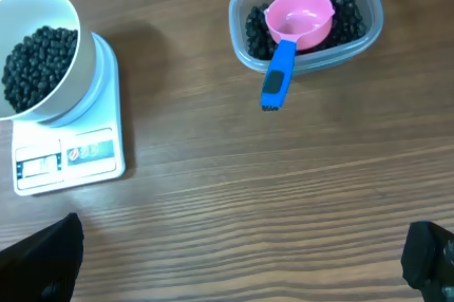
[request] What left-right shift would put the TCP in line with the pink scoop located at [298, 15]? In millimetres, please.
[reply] Right 57 millimetres.
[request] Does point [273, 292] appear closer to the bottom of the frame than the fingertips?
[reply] Yes.
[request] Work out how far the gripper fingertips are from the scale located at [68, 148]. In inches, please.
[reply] ~16.2 inches.
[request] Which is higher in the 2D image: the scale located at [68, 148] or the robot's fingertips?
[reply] The scale located at [68, 148].
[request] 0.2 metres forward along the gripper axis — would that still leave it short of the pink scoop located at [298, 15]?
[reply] Yes.
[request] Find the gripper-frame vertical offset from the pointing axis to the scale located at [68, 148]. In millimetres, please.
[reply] Down 152 millimetres.
